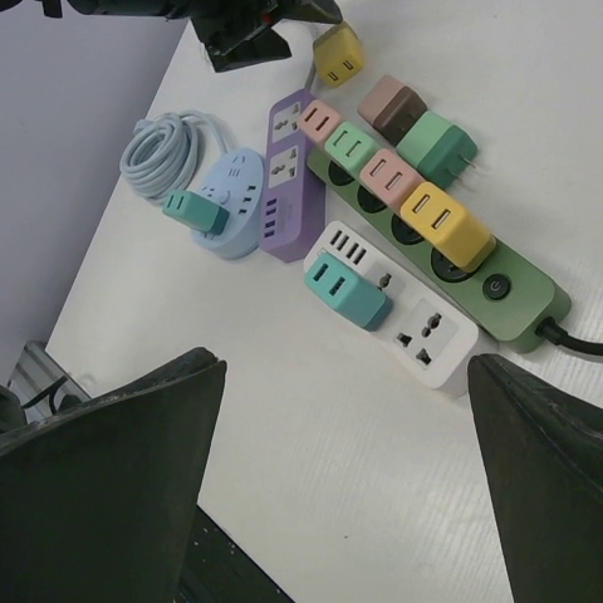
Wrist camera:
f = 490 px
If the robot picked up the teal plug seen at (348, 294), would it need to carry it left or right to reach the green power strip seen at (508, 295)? right
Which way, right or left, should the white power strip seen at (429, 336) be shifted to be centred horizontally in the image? left
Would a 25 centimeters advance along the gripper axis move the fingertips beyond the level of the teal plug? Yes.
